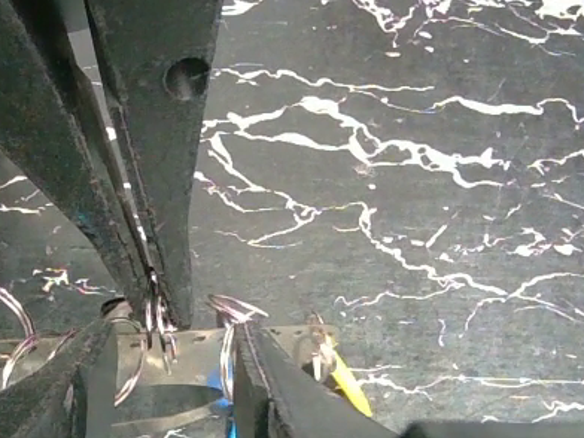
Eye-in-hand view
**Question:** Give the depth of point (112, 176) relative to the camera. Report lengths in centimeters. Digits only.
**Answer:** 12.9

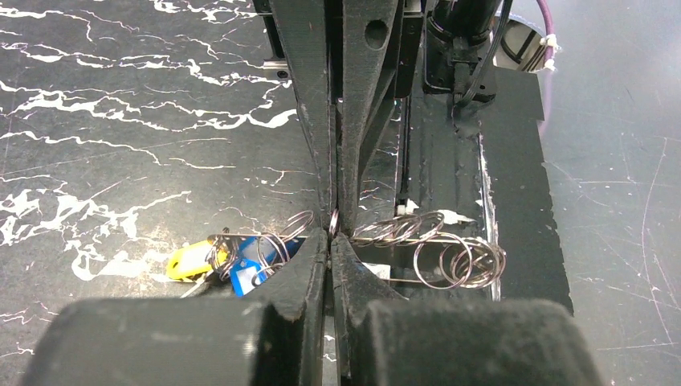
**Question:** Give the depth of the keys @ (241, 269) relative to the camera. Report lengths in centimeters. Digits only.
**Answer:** 22.6

